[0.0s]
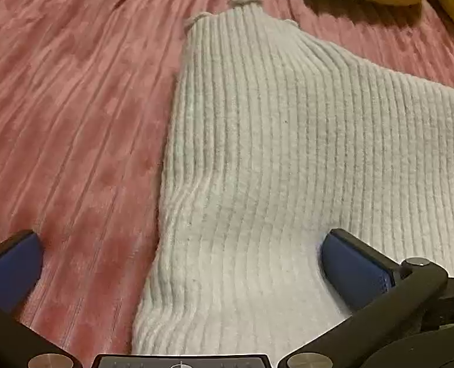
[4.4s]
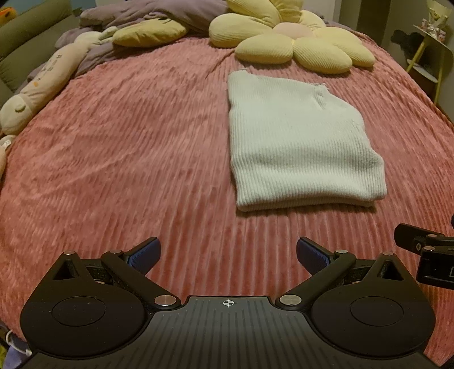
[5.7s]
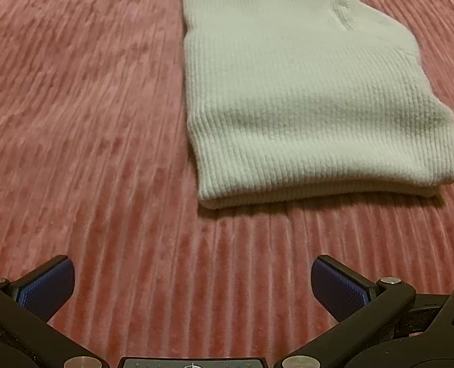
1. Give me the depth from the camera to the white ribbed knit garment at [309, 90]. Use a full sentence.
Seen from the camera, the white ribbed knit garment at [309, 90] lies at a depth of 25.6 cm.
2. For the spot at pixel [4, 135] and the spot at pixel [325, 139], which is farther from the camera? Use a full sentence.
Comparing how far the spot at pixel [4, 135] and the spot at pixel [325, 139] are from the camera, the farther is the spot at pixel [4, 135].
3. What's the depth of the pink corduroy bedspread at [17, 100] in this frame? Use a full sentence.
The pink corduroy bedspread at [17, 100] lies at roughly 32.8 cm from the camera.
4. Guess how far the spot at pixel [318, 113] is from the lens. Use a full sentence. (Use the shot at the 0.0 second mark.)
From the lens, the spot at pixel [318, 113] is about 15.9 cm away.
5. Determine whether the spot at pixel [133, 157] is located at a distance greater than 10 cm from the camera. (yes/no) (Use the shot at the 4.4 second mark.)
yes
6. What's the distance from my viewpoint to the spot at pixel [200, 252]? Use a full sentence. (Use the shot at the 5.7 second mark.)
The range from the camera to the spot at pixel [200, 252] is 23.5 cm.
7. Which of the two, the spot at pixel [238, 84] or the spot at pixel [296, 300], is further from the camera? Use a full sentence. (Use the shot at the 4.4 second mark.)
Looking at the spot at pixel [238, 84] and the spot at pixel [296, 300], the one further back is the spot at pixel [238, 84].
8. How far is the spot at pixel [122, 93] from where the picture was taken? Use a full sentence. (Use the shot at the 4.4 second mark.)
Relative to the camera, the spot at pixel [122, 93] sits at a depth of 44.4 cm.
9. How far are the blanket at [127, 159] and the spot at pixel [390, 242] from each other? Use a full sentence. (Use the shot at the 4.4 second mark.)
Between the blanket at [127, 159] and the spot at pixel [390, 242], the distance is 40.9 cm.
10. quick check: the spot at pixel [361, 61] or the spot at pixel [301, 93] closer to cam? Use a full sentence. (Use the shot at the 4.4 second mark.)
The nearer to the camera, of the spot at pixel [361, 61] and the spot at pixel [301, 93], is the spot at pixel [301, 93].
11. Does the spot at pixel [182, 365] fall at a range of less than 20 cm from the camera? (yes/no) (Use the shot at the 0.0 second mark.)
yes
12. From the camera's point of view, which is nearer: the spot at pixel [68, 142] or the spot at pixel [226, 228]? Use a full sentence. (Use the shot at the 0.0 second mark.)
Of the spot at pixel [68, 142] and the spot at pixel [226, 228], the lower depth value goes to the spot at pixel [226, 228].
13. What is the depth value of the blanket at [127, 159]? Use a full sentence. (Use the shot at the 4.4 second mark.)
The blanket at [127, 159] lies at roughly 32.1 cm from the camera.
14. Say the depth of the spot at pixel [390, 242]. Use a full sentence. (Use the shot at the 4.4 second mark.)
The spot at pixel [390, 242] has a depth from the camera of 20.7 cm.
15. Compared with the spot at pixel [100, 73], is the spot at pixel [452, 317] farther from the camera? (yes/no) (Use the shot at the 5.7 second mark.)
no
